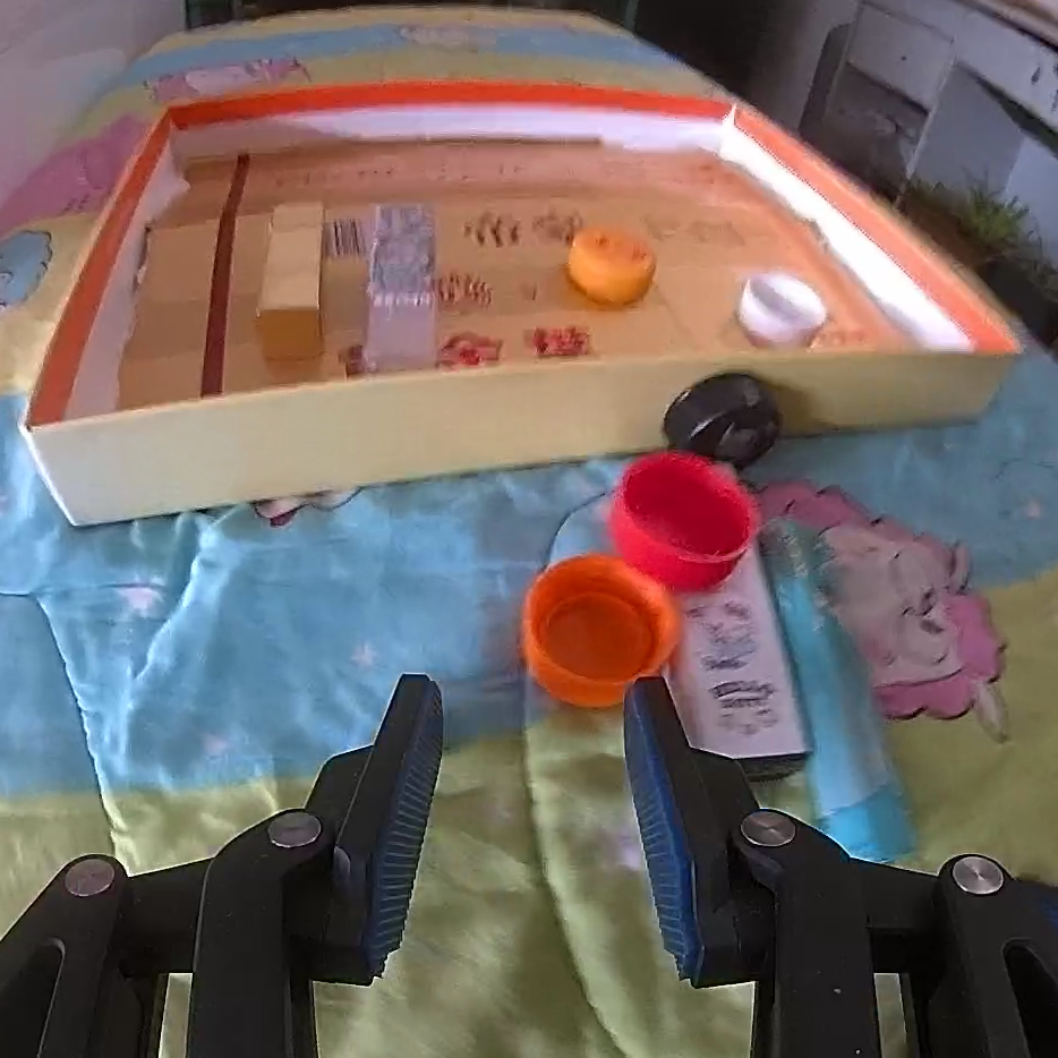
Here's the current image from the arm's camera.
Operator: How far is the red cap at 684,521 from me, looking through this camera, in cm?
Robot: ~14.9 cm
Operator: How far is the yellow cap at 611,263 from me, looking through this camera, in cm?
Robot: ~21.9 cm
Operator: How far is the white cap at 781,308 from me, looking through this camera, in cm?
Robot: ~22.6 cm
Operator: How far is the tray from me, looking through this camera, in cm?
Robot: ~16.1 cm
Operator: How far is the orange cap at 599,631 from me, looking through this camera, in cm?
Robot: ~14.1 cm
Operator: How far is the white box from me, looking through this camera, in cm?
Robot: ~13.4 cm
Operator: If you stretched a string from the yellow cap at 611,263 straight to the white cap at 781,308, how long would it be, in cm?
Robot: ~6.2 cm
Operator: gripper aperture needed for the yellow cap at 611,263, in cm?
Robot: ~3.0 cm
